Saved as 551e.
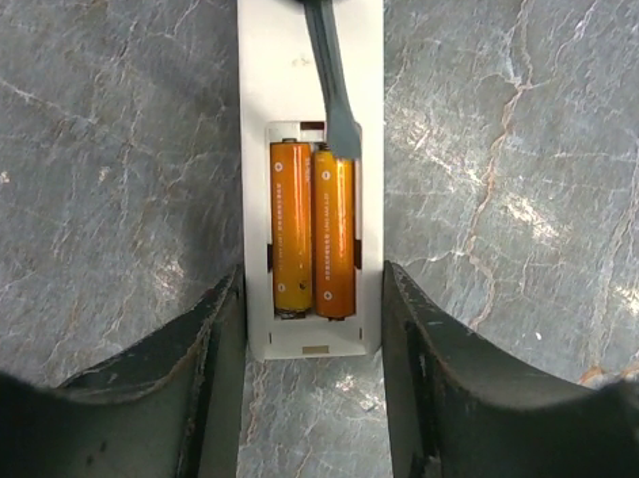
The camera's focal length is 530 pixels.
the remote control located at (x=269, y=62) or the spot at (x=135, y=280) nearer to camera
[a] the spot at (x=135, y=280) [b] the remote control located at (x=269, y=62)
b
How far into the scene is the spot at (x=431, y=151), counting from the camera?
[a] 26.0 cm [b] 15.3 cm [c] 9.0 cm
b
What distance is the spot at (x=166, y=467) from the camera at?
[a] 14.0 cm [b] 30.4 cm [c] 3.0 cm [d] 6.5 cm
d
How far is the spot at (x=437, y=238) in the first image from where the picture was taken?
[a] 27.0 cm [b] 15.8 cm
b
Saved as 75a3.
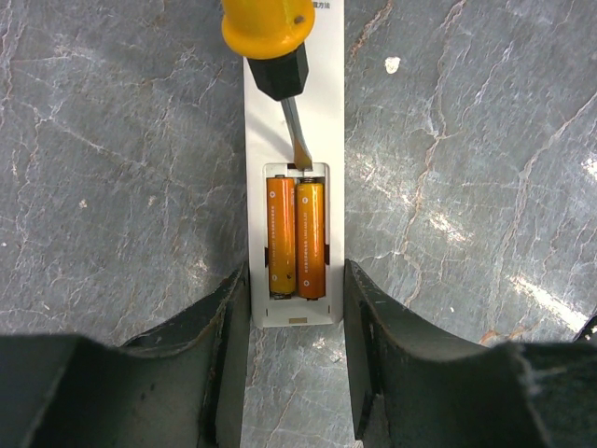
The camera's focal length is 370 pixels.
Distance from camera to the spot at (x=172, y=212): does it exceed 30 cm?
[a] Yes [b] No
b
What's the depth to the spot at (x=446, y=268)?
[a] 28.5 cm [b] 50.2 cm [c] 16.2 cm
c
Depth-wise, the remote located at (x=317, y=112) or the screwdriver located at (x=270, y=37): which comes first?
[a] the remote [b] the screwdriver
b
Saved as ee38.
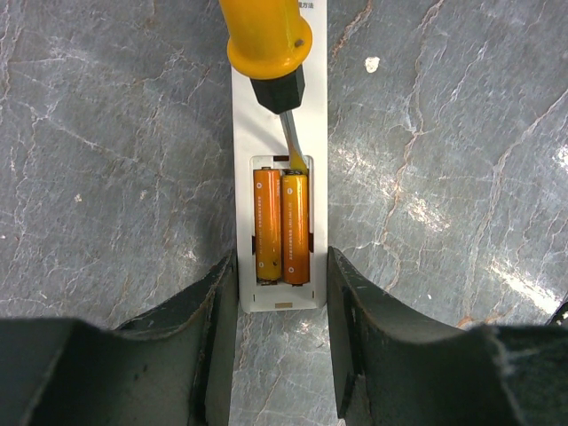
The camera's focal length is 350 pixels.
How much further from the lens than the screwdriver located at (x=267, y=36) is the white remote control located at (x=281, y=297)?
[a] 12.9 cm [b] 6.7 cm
b
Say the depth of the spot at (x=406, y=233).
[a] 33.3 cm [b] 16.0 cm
b
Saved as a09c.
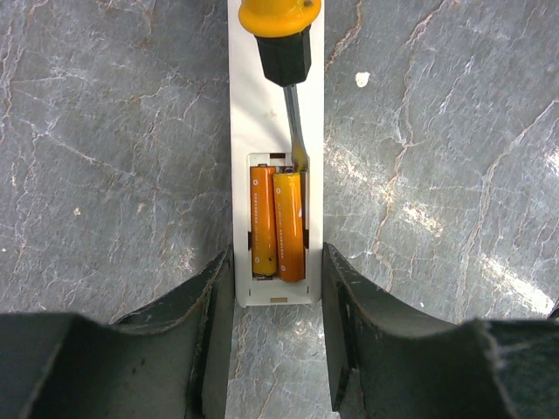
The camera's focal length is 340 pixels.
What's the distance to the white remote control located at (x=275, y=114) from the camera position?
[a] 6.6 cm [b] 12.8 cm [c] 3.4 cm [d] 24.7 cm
b
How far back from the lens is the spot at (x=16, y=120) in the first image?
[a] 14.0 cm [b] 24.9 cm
a
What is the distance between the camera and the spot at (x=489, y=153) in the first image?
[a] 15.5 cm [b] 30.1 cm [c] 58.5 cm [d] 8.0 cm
a
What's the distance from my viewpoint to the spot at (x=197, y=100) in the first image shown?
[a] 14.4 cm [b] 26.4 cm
a
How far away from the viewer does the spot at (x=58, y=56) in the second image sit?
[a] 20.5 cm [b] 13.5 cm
b
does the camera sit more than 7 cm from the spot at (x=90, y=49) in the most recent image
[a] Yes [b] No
a
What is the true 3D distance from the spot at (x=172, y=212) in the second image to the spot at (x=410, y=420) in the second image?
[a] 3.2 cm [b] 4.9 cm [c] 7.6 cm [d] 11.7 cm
d
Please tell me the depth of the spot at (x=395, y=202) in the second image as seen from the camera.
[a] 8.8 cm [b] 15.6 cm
b
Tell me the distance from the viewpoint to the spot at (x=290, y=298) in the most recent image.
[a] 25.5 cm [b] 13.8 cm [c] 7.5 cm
b
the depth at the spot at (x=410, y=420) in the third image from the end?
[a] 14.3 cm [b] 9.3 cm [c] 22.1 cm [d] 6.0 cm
d
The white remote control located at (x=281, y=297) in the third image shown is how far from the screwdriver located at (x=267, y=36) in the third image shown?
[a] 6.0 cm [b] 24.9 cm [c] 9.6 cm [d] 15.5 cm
c
